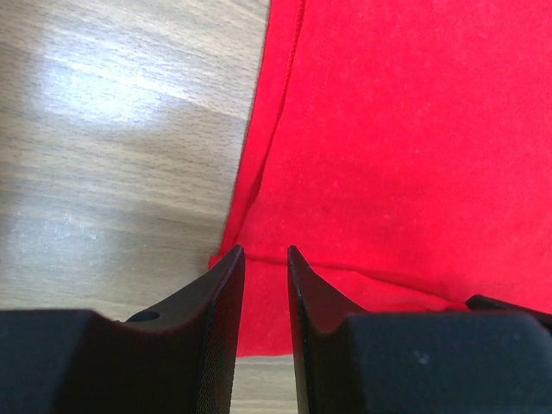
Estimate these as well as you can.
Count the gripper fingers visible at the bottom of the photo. Two
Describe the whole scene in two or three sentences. A bright red piece of fabric lies on a surface with a light wood-grain look, with a fold or seam running along its edge. Two dark gripper fingers reach in from the bottom of the view, over the fabric. A patch of light reflects off the bare surface at the upper left.
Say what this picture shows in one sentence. A dark two-fingered gripper is held over red fabric on a wood-grain surface.
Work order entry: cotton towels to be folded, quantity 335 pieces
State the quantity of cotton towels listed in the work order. The work order lists 335 pieces.
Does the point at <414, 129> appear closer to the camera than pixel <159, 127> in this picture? No.
